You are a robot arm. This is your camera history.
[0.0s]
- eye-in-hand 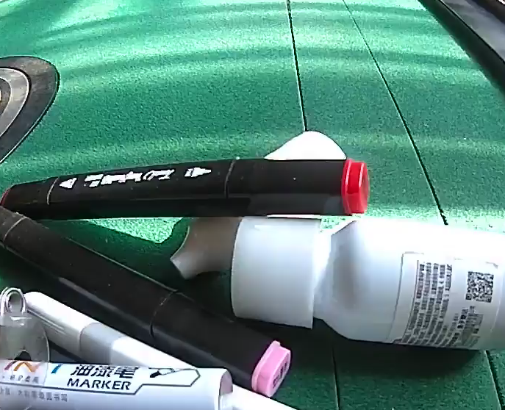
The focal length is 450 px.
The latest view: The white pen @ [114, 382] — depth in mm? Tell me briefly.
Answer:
The depth of the white pen @ [114, 382] is 94mm.
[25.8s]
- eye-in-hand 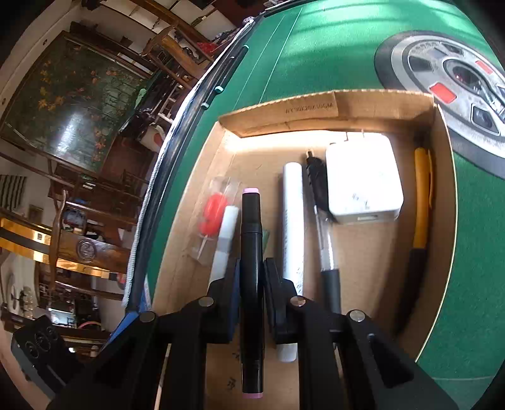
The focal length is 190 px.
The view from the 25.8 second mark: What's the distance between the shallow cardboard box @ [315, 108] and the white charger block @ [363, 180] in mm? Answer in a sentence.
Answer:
The shallow cardboard box @ [315, 108] and the white charger block @ [363, 180] sit about 71mm from each other.
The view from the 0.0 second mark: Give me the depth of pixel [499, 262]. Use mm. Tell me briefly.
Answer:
The scene depth at pixel [499, 262] is 102mm.
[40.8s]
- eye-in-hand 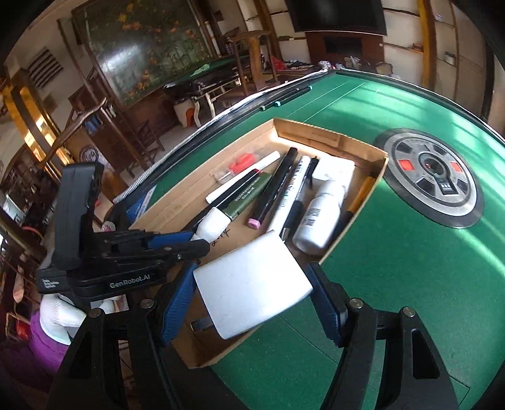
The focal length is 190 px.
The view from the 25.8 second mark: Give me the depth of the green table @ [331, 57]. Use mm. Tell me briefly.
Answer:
Measured from the camera, the green table @ [331, 57] is 167mm away.
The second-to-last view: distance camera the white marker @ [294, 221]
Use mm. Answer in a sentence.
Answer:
The photo places the white marker @ [294, 221] at a depth of 126mm.
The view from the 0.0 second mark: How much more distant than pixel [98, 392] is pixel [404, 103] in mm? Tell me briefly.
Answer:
Depth-wise, pixel [404, 103] exceeds pixel [98, 392] by 133mm.
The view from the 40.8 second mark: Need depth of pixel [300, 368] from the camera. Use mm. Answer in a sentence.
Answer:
From where the picture was taken, pixel [300, 368] is about 124mm away.
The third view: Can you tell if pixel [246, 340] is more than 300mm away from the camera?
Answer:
no
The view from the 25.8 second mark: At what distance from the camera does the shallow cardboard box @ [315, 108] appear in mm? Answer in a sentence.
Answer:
From the lens, the shallow cardboard box @ [315, 108] is about 129mm away.
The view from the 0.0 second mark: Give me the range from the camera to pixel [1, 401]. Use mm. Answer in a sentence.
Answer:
The distance from the camera to pixel [1, 401] comes out to 95mm.
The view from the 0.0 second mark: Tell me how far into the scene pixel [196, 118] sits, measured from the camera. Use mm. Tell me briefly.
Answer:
From the lens, pixel [196, 118] is about 220mm away.
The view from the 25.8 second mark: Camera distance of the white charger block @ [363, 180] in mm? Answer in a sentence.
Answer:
In camera coordinates, the white charger block @ [363, 180] has a depth of 97mm.
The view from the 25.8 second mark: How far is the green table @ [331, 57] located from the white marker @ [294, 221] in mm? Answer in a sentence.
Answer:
Going straight from the green table @ [331, 57] to the white marker @ [294, 221] covers 214mm.
